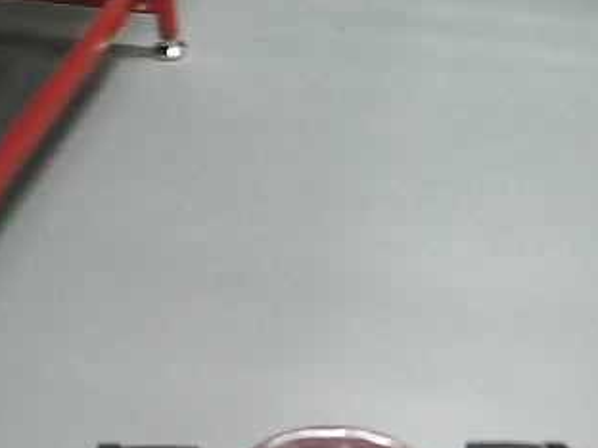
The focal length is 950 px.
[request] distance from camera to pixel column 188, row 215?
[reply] 1.77 metres
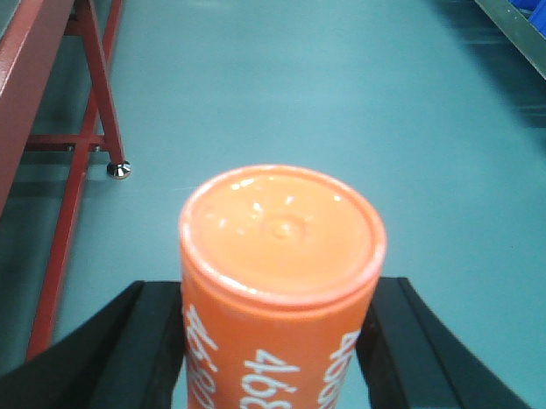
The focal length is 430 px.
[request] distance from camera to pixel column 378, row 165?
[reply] 1.66 metres
